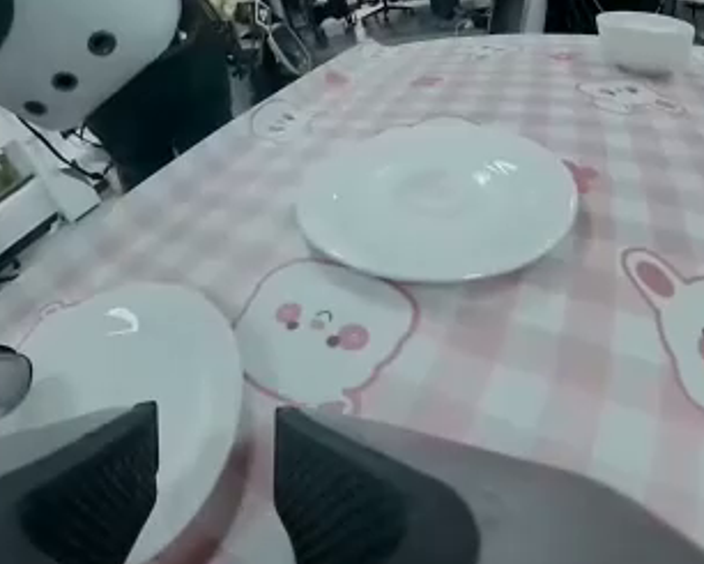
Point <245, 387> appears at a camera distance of 0.140 meters.
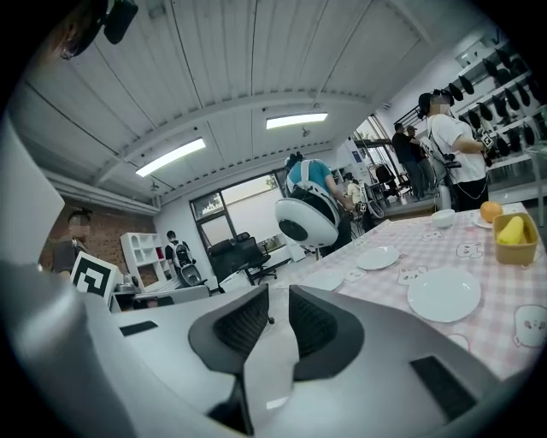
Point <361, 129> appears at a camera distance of 3.819 meters.
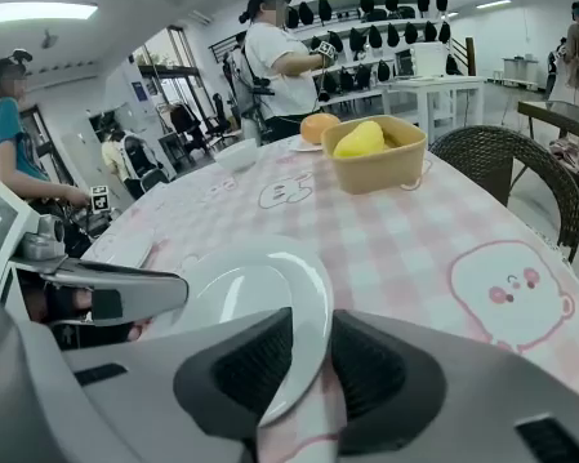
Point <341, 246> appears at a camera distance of 0.156 meters.
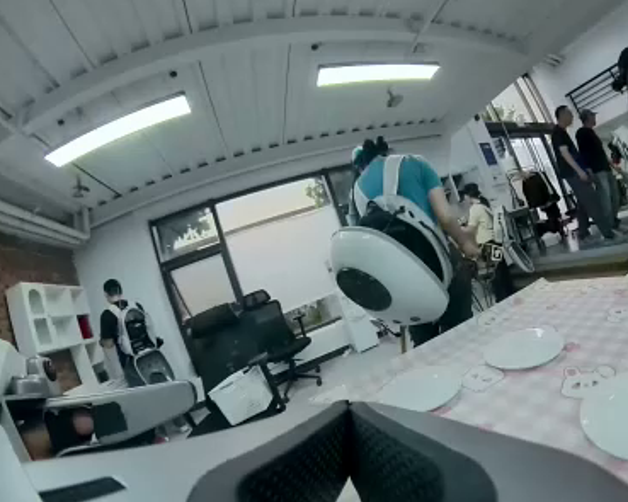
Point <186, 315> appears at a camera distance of 3.325 meters.
